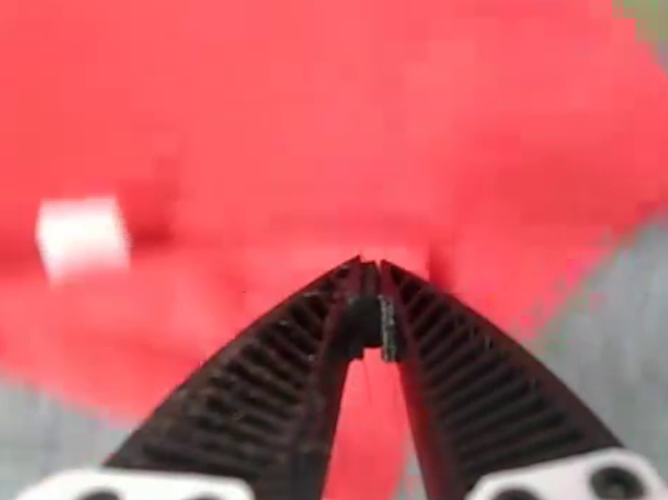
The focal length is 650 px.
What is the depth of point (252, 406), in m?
0.090
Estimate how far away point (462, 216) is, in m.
0.178
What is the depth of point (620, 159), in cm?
17.6
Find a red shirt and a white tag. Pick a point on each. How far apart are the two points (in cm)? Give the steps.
Red shirt: pixel (331, 45), depth ≈ 16.1 cm
White tag: pixel (83, 237), depth ≈ 17.0 cm
Difference in the image plane ≈ 8.2 cm
Depth difference = 17.0 - 16.1 = 0.9 cm
Total distance = √(difference in the image plane² + depth difference²) = √(8.2² + 0.9²) = 8.2 cm
